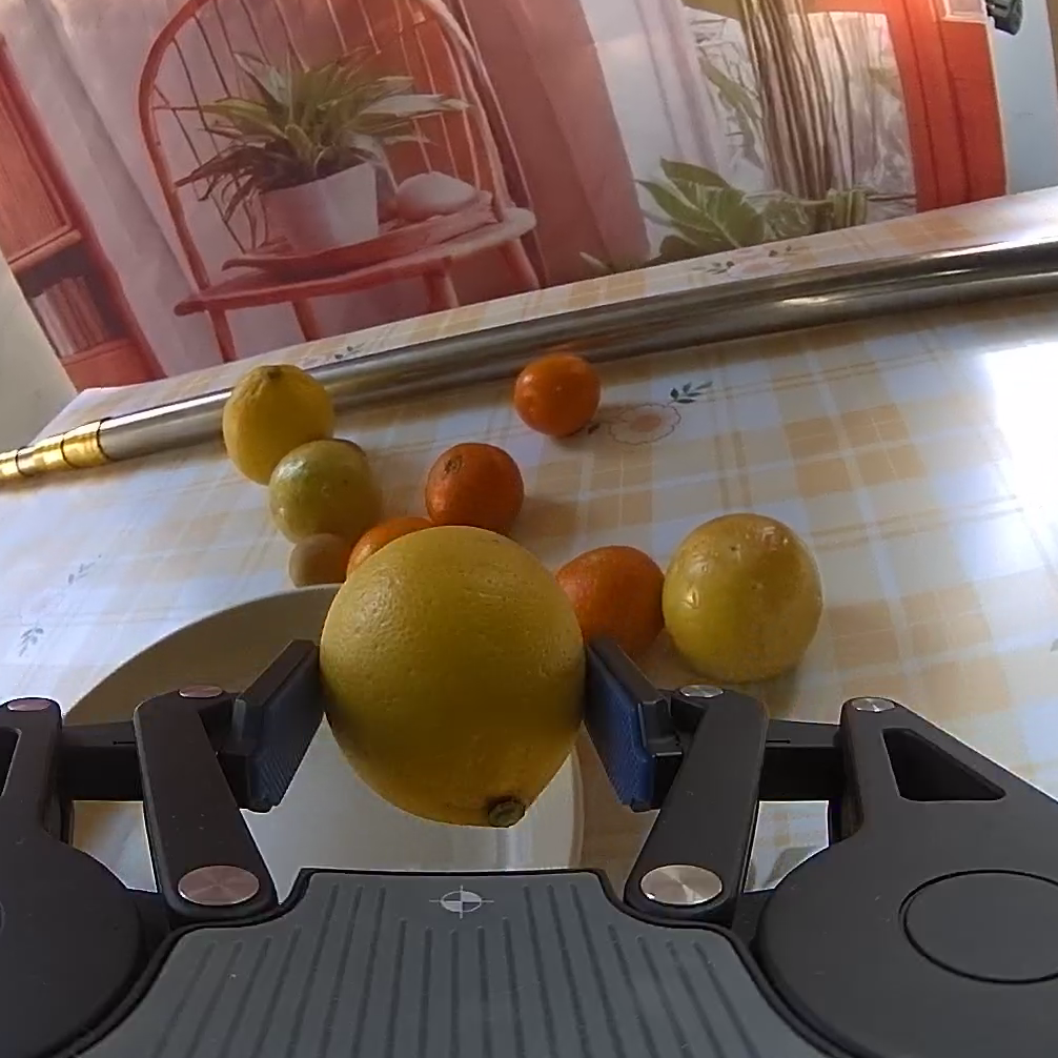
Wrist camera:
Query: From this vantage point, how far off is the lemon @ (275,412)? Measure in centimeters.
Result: approx. 36.1 cm
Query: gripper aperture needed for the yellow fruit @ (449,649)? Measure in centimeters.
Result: approx. 4.3 cm
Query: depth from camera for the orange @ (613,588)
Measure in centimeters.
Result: approx. 22.4 cm
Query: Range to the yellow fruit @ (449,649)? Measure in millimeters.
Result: approx. 117 mm
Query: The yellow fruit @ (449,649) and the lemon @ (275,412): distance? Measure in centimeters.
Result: approx. 26.3 cm
